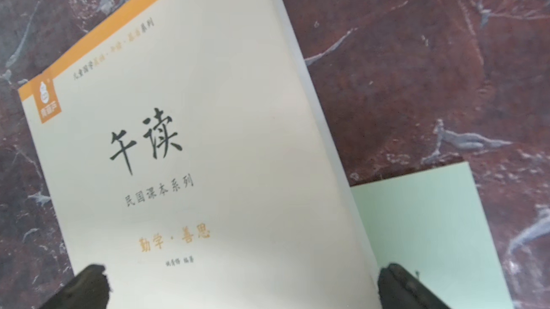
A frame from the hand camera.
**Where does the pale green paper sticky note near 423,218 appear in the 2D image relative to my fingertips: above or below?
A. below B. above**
B

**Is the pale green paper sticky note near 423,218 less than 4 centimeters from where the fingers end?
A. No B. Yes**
A

